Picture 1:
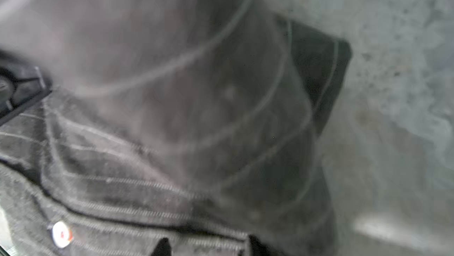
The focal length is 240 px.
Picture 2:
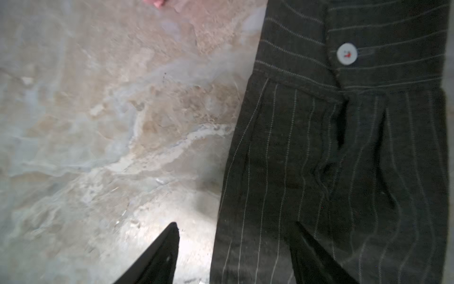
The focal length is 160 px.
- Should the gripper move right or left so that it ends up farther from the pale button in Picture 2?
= left
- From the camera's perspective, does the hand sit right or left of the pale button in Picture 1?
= right
